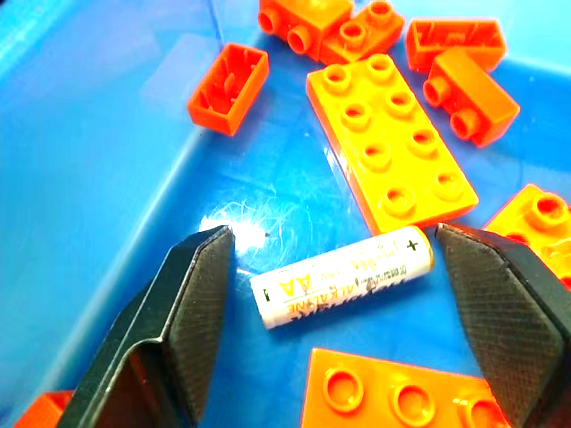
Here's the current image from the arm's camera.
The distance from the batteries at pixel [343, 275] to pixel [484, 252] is 0.033m.
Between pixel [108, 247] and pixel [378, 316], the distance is 0.079m.
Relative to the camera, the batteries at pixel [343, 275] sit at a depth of 0.092m.
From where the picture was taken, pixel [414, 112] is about 0.115m away.
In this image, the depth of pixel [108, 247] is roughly 0.099m.
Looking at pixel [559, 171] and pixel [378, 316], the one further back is pixel [559, 171].
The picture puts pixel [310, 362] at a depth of 0.093m.
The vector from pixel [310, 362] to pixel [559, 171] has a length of 0.105m.
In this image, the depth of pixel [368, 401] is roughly 0.079m.
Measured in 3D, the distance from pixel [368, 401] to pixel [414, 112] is 0.088m.
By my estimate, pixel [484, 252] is 0.077m from the camera.
